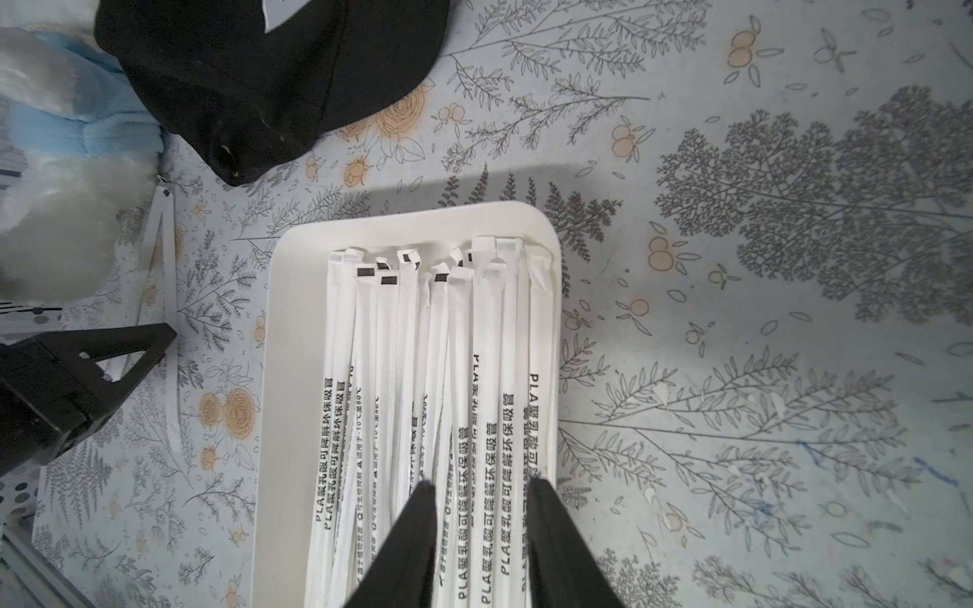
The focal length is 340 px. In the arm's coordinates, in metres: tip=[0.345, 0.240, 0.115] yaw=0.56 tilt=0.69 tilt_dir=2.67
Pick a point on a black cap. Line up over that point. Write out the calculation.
Black cap: pixel (264, 69)
Spot straight below the gripper: (549, 430)
Gap right in the picture: about -0.172 m
Gap up in the picture: about 0.205 m
Picture right, in the arm's axes = (cos(yaw), sin(yaw)) = (cos(0.56), sin(0.56)) = (0.847, 0.531)
Picture up, in the arm's axes = (-sin(yaw), cos(yaw)) = (-0.531, 0.847)
Move = gap right * picture right + gap up * picture up = -0.172 * (0.847, 0.531) + 0.205 * (-0.531, 0.847) = (-0.255, 0.082) m
New position = tip + move = (0.345, 0.240) + (-0.255, 0.082) = (0.090, 0.322) m
Length of the move = sqrt((-0.255)^2 + 0.082^2) = 0.268 m
Lined up before the move (within 0.02 m)? 0.268 >= 0.02, so no
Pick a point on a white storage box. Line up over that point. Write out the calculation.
White storage box: pixel (284, 369)
Spot straight below the gripper: (549, 430)
Gap right in the picture: about -0.171 m
Gap up in the picture: about 0.025 m
Picture right, in the arm's axes = (cos(yaw), sin(yaw)) = (cos(0.56), sin(0.56)) = (0.847, 0.531)
Picture up, in the arm's axes = (-sin(yaw), cos(yaw)) = (-0.531, 0.847)
Move = gap right * picture right + gap up * picture up = -0.171 * (0.847, 0.531) + 0.025 * (-0.531, 0.847) = (-0.158, -0.070) m
New position = tip + move = (0.345, 0.240) + (-0.158, -0.070) = (0.187, 0.170) m
Length of the move = sqrt((-0.158)^2 + (-0.070)^2) = 0.173 m
Lined up before the move (within 0.02 m)? 0.173 >= 0.02, so no
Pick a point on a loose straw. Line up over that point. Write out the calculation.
Loose straw: pixel (169, 264)
Spot straight below the gripper: (549, 430)
Gap right in the picture: about -0.372 m
Gap up in the picture: about 0.111 m
Picture right, in the arm's axes = (cos(yaw), sin(yaw)) = (cos(0.56), sin(0.56)) = (0.847, 0.531)
Picture up, in the arm's axes = (-sin(yaw), cos(yaw)) = (-0.531, 0.847)
Move = gap right * picture right + gap up * picture up = -0.372 * (0.847, 0.531) + 0.111 * (-0.531, 0.847) = (-0.374, -0.104) m
New position = tip + move = (0.345, 0.240) + (-0.374, -0.104) = (-0.029, 0.136) m
Length of the move = sqrt((-0.374)^2 + (-0.104)^2) = 0.388 m
Lined up before the move (within 0.02 m)? 0.388 >= 0.02, so no
